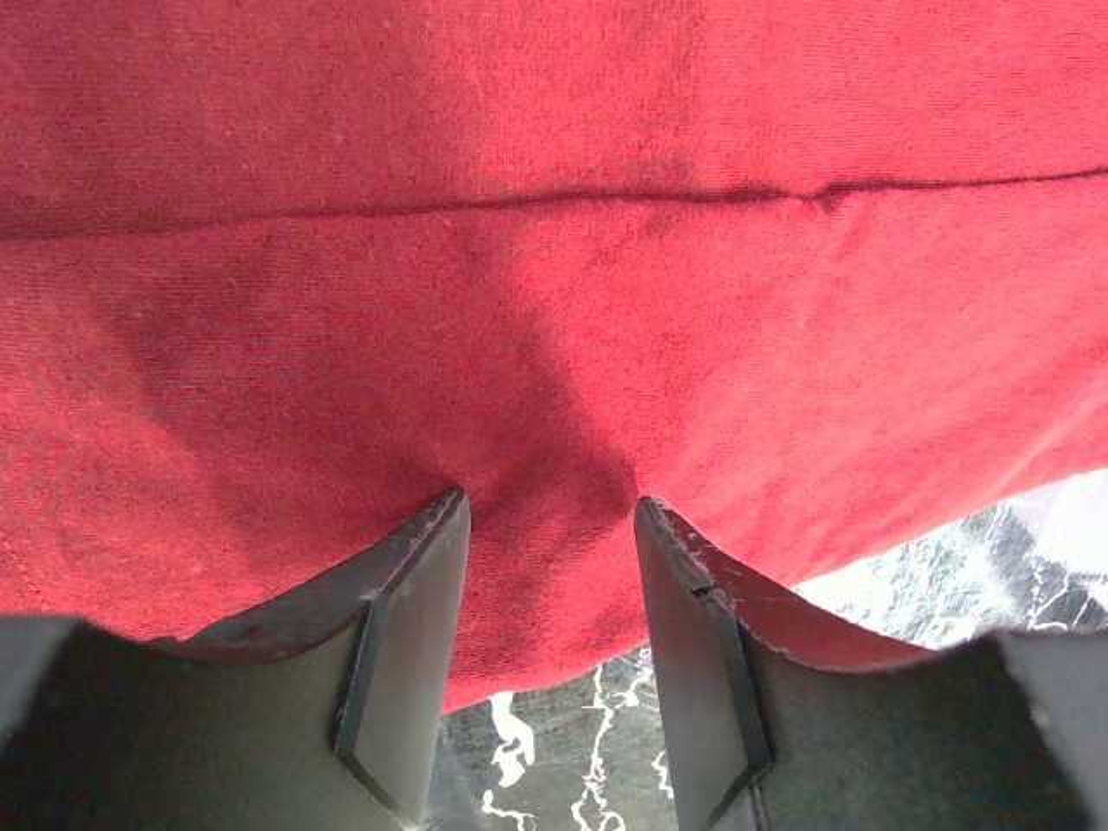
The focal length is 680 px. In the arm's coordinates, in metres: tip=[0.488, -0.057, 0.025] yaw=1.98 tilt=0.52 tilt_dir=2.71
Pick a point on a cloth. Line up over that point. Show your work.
Cloth: at (755, 264)
Going straight down, the gripper lands at: (537, 493)
Error right in the image: about 0.050 m
Error up in the image: about 0.048 m
Image right, in the arm's axes = (cos(yaw), sin(yaw)) = (cos(1.98), sin(1.98)) = (-0.398, 0.917)
Image up, in the arm's axes = (-sin(yaw), cos(yaw)) = (-0.917, -0.398)
Move = error right * image right + error up * image up = 0.050 * (-0.398, 0.917) + 0.048 * (-0.917, -0.398) = (-0.064, 0.027) m
Goal = tip + move = (0.488, -0.057) + (-0.064, 0.027) = (0.424, -0.030) m
Distance to move = sqrt((-0.064)^2 + 0.027^2) = 0.069 m
Already lined up (within 0.02 m)? 0.069 >= 0.02, so no
